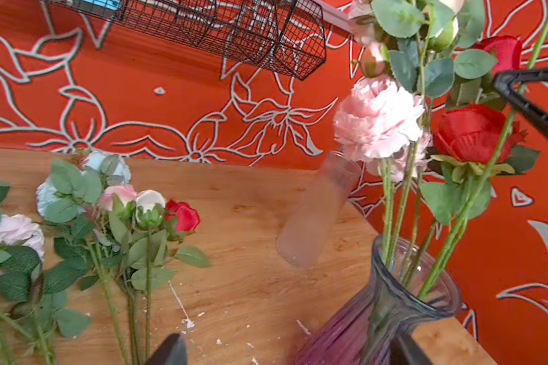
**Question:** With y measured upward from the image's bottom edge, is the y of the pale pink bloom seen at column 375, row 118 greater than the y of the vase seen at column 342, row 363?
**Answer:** yes

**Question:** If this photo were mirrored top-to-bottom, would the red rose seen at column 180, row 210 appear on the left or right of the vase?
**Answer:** left

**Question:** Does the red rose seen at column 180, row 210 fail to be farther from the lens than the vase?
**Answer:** no

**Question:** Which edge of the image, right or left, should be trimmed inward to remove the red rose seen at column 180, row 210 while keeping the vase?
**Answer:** left

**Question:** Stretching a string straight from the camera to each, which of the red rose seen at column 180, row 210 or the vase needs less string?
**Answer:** the vase

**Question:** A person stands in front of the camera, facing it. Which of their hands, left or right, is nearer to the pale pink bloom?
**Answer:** left

